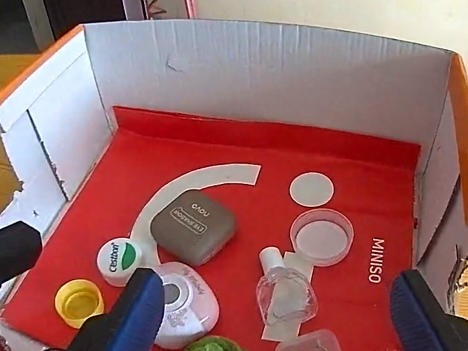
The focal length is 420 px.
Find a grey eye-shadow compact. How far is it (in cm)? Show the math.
Position in the image: (194, 228)
Edges: (169, 253), (217, 200)
Apparent span = √((217 − 169)² + (253 − 200)²) = 72 px
Physical span ≈ 4.8 cm
Distance from the camera = focal length × physical span ÷ apparent span = 420 × 4.8 ÷ 72 = 28.0 cm
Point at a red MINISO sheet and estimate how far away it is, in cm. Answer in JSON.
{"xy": [344, 143], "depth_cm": 31.1}
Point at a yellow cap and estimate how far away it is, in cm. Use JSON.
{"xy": [79, 303], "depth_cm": 23.1}
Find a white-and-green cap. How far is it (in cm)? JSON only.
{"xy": [115, 261], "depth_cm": 24.7}
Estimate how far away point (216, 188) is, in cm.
31.0
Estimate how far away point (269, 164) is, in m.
0.32
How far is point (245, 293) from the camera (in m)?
0.25
